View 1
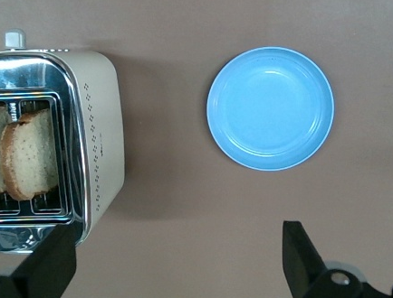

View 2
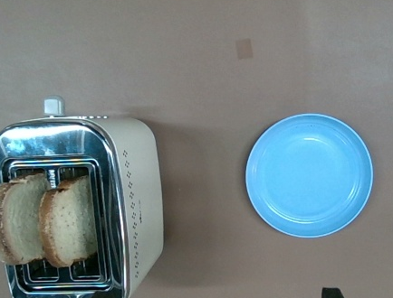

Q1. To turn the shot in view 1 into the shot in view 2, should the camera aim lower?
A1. no

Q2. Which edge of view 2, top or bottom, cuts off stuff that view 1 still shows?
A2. bottom

